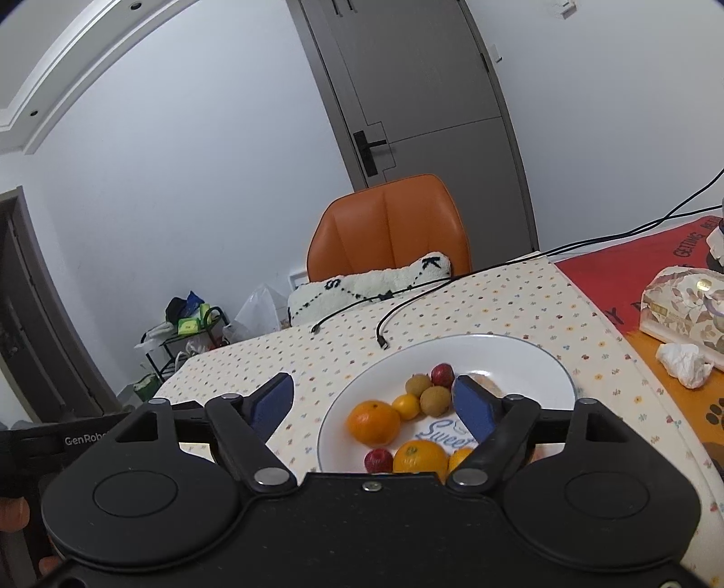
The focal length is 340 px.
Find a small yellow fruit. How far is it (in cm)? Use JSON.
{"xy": [406, 405], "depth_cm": 27.7}
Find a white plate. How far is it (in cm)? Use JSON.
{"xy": [521, 358], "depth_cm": 27.3}
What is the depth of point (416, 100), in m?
1.431
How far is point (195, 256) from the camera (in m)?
1.792
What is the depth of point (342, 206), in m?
0.953
